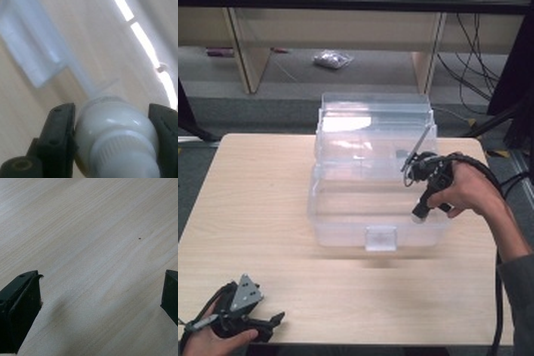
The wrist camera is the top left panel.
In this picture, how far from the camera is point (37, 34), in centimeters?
About 16.1 cm.

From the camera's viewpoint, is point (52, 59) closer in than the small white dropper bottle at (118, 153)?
No.

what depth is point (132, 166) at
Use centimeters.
About 6.7 cm.

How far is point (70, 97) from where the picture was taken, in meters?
About 0.263 m.

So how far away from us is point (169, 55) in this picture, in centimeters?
About 26.3 cm.

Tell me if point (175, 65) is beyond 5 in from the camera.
Yes.

